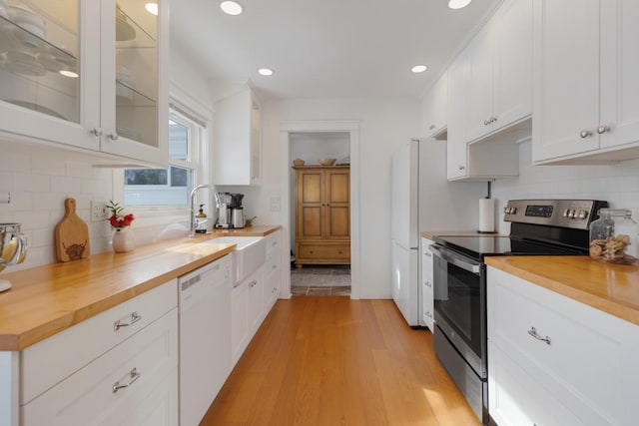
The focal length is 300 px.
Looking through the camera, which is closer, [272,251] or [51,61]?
[51,61]

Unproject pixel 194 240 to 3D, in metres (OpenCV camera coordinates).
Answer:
(-0.94, 0.21, 2.26)

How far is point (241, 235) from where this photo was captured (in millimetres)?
2621

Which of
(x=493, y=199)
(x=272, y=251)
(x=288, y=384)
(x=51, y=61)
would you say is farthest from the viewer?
(x=272, y=251)

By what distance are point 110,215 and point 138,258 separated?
432 millimetres

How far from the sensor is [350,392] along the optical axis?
1804mm

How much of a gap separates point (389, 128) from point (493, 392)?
9.19 ft

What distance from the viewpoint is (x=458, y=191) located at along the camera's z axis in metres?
2.70

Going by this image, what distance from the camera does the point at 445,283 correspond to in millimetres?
1997

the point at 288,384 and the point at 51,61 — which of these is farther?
the point at 288,384

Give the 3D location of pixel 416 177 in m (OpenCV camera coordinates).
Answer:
(0.87, -0.32, 2.69)

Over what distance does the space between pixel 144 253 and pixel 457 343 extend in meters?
1.87

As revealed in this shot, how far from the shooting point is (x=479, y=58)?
2.07 metres

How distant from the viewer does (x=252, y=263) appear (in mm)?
2283

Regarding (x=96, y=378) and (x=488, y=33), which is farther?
(x=488, y=33)

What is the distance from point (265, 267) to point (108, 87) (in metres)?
1.98

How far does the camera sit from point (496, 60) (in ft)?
6.06

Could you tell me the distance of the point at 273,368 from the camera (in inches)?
81.2

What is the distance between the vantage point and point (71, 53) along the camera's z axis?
3.51 ft

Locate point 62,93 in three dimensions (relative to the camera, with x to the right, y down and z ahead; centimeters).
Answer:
(-89, -41, 104)

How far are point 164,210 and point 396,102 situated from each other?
273cm

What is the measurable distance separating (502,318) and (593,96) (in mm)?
975

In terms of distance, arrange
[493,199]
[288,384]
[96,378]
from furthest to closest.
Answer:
[493,199] → [288,384] → [96,378]
